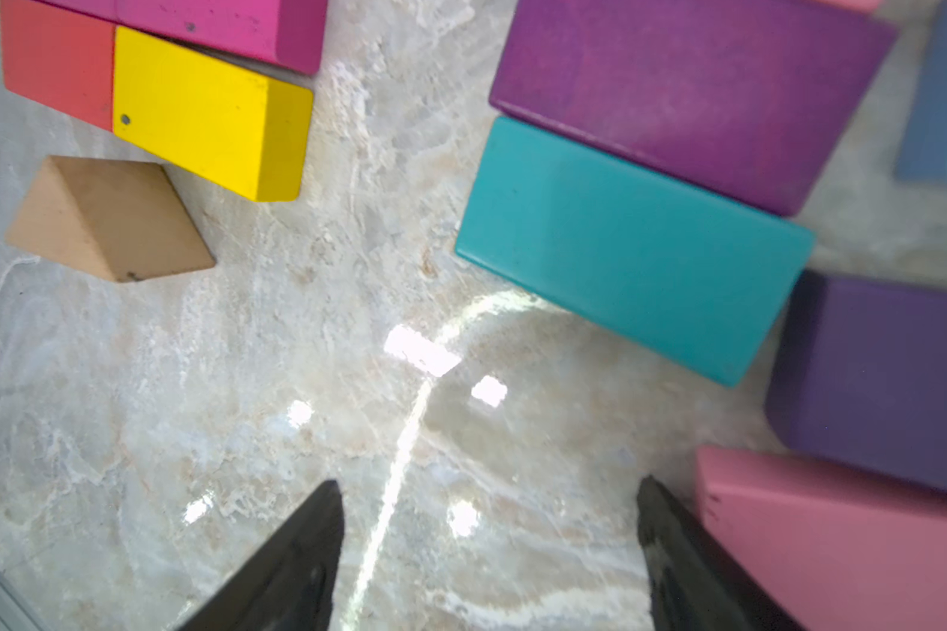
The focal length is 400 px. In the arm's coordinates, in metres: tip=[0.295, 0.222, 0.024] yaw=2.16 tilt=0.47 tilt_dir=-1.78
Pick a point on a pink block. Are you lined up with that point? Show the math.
Pink block: pixel (867, 552)
Going straight down, the gripper lands at: (517, 464)
Error right in the picture ≈ 0.069 m
Error up in the picture ≈ 0.009 m, ignoring height (the point only appears below the landing spot because of the viewpoint)
Picture right, in the arm's axes = (cos(yaw), sin(yaw)) = (cos(2.16), sin(2.16)) = (-0.556, 0.831)
Picture up, in the arm's axes = (-sin(yaw), cos(yaw)) = (-0.831, -0.556)
Move = error right · picture right + error up · picture up = 0.069 · (-0.556, 0.831) + 0.009 · (-0.831, -0.556) = (-0.046, 0.052) m
New position = tip + move = (0.295, 0.222) + (-0.046, 0.052) = (0.249, 0.274) m
Length of the move = √((-0.046)² + 0.052²) = 0.069 m
Lined up (within 0.02 m)? 0.069 ≥ 0.02, so no
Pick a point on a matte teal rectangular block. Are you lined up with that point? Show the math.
Matte teal rectangular block: pixel (655, 257)
Going straight down, the gripper lands at: (517, 464)
Error right in the picture ≈ 0.031 m
Error up in the picture ≈ 0.056 m
Picture right, in the arm's axes = (cos(yaw), sin(yaw)) = (cos(2.16), sin(2.16)) = (-0.556, 0.831)
Picture up, in the arm's axes = (-sin(yaw), cos(yaw)) = (-0.831, -0.556)
Move = error right · picture right + error up · picture up = 0.031 · (-0.556, 0.831) + 0.056 · (-0.831, -0.556) = (-0.064, -0.005) m
New position = tip + move = (0.295, 0.222) + (-0.064, -0.005) = (0.231, 0.217) m
Length of the move = √((-0.064)² + (-0.005)²) = 0.064 m
Lined up (within 0.02 m)? 0.064 ≥ 0.02, so no
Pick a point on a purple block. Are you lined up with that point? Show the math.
Purple block: pixel (696, 72)
Going straight down, the gripper lands at: (517, 464)
Error right in the picture ≈ 0.036 m
Error up in the picture ≈ 0.086 m
Picture right, in the arm's axes = (cos(yaw), sin(yaw)) = (cos(2.16), sin(2.16)) = (-0.556, 0.831)
Picture up, in the arm's axes = (-sin(yaw), cos(yaw)) = (-0.831, -0.556)
Move = error right · picture right + error up · picture up = 0.036 · (-0.556, 0.831) + 0.086 · (-0.831, -0.556) = (-0.091, -0.018) m
New position = tip + move = (0.295, 0.222) + (-0.091, -0.018) = (0.204, 0.204) m
Length of the move = √((-0.091)² + (-0.018)²) = 0.093 m
Lined up (within 0.02 m)? 0.093 ≥ 0.02, so no
